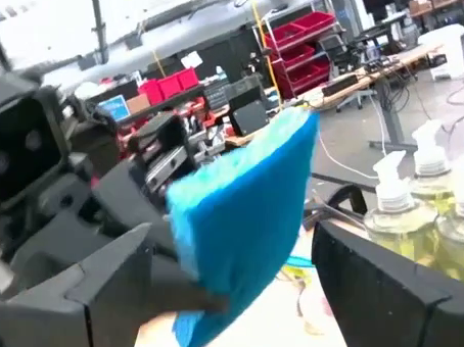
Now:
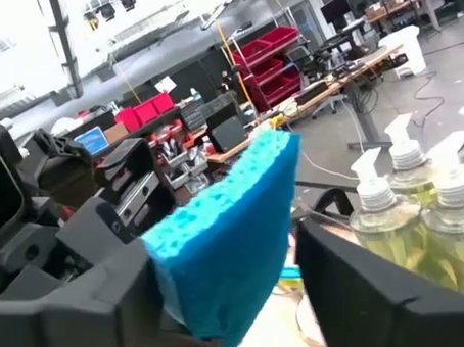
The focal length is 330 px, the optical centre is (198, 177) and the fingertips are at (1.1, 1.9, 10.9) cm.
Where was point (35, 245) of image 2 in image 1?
[69, 196]
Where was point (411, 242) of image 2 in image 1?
[421, 247]
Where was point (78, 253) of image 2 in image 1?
[107, 208]
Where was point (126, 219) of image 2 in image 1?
[152, 187]
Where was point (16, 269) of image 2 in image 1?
[51, 215]
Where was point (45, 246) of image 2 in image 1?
[78, 198]
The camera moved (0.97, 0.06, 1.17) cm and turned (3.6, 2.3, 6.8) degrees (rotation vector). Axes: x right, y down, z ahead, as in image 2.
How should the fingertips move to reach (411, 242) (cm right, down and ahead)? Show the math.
In image 1: (421, 247)
Lens distortion: small
Without the rotation = (421, 247) rotated by (-3.6, -2.3, -6.8) degrees = (413, 241)
Shift in x = 413 - 411 = 2 px, too small to triangulate
Depth ≈ 27.8 cm
Right of the camera ≈ 18.1 cm
Down from the camera ≈ 5.5 cm
From the fingertips = (right, down, depth) - fingertips = (18.1, 5.5, 27.8) - (1.1, 1.9, 10.9) = (17.0, 3.6, 16.9) cm
Between the fingers? no
